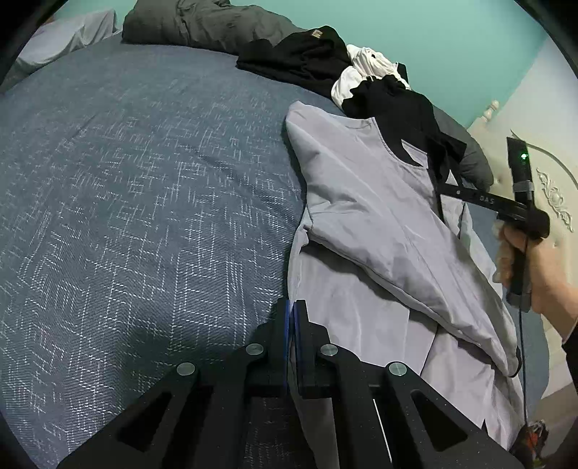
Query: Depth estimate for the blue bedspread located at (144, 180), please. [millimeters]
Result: 129
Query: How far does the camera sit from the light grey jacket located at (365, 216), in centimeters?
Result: 16.1
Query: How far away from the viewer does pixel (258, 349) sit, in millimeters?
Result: 75
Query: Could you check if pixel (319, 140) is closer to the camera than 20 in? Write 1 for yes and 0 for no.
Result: 1
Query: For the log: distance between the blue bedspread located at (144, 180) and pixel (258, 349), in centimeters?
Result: 13.7
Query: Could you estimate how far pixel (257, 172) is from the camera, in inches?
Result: 7.1
